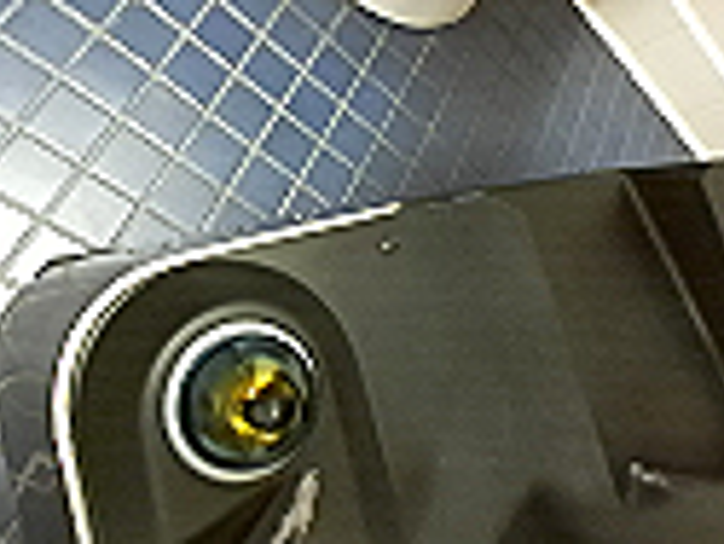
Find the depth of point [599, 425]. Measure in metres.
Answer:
~0.308 metres
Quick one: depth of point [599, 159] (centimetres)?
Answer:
~80.8 centimetres
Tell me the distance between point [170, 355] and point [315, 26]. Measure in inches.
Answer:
~19.5 inches
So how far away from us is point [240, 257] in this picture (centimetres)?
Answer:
~19.8 centimetres
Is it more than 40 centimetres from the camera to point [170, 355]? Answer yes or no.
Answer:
no
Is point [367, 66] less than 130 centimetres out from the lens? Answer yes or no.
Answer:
yes
